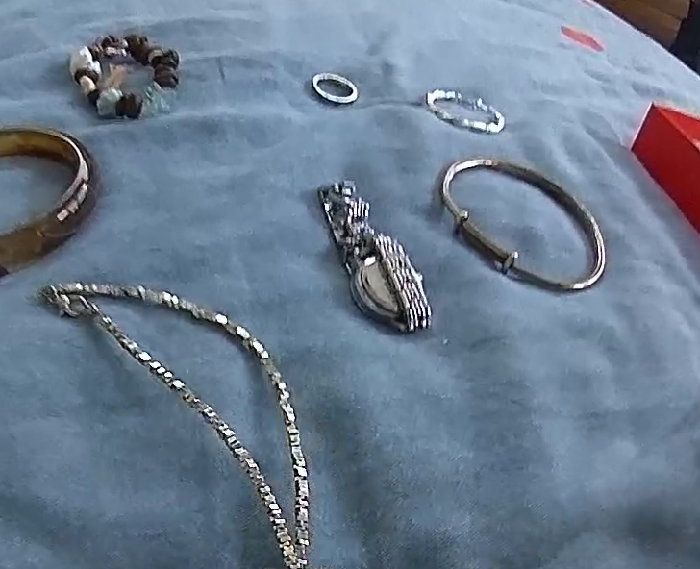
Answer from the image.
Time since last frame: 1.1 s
1. How much distance separates the camera from the blue bedspread at <477, 474>?
145 mm
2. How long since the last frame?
It has been 1.1 s since the last frame.
3. How far away from the viewer does pixel <420, 90> sit?
287 mm
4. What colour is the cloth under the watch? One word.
Blue
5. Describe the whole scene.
A chain, a watch, a small ring and several bracelets or bangles lie spread out on a wrinkled blue cloth. A red object is partly visible at the right edge. A bit of dark brown surface shows in the top right corner.
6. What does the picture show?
Several pieces of jewellery and a watch are spread out on a blue cloth.
